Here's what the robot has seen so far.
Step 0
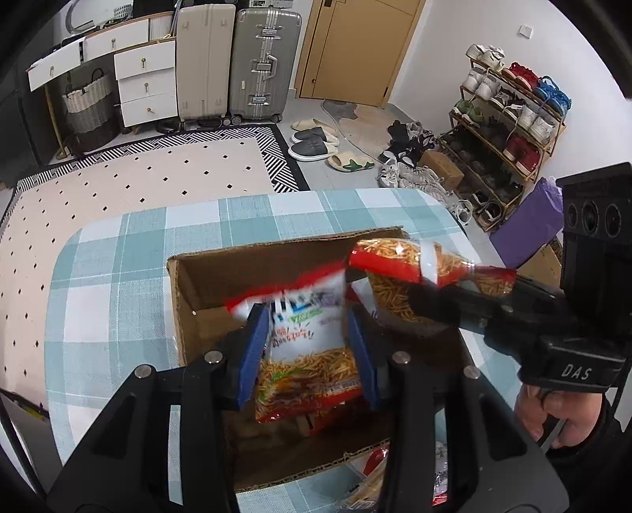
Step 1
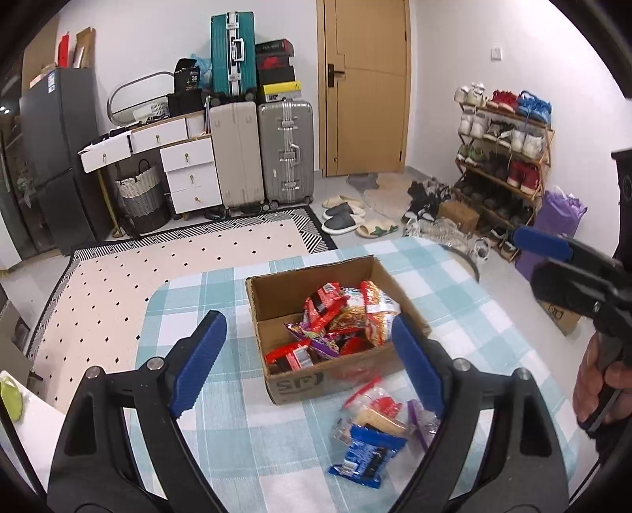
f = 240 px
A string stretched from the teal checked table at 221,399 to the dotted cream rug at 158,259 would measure 1.26m.
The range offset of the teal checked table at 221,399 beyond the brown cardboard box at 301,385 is 0.04m.
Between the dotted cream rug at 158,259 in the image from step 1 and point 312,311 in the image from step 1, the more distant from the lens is the dotted cream rug at 158,259 in the image from step 1.
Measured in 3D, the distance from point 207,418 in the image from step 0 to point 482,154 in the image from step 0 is 1.79m.
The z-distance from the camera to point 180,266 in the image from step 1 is 1.22m.
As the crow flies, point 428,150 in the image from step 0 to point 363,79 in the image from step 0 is 1.01m.
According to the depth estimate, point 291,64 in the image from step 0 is 1.10m from the camera.
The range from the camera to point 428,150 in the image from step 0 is 1.42m.
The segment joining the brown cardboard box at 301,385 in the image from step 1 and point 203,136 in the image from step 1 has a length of 1.53m.
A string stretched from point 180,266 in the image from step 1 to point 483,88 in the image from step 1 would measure 2.22m.
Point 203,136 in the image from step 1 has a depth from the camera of 1.32m.
